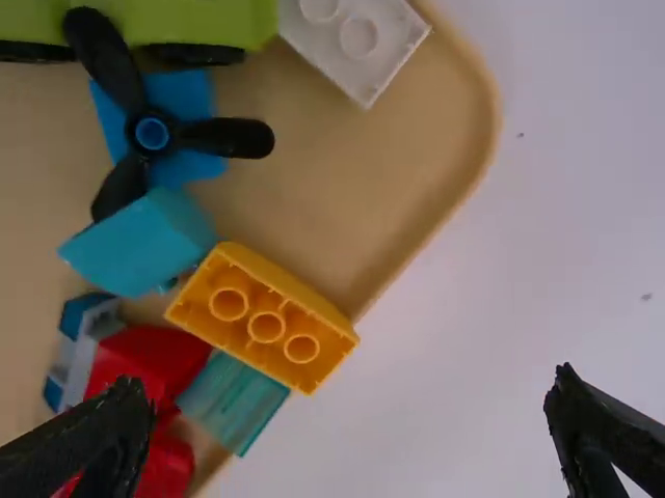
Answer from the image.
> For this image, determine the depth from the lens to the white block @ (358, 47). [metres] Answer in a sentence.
It's roughly 0.130 meters from the lens.
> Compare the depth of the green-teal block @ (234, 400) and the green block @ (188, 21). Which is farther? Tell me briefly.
Probably the green-teal block.
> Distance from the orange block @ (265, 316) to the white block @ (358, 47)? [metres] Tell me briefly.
approx 0.099 meters
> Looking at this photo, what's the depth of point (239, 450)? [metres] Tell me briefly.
Looks like 0.163 meters.
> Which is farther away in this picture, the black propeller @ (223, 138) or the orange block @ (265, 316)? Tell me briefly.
Farther: the orange block
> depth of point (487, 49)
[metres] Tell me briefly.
0.148 meters, roughly.
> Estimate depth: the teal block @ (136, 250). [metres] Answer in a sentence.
It's roughly 0.125 meters from the lens.
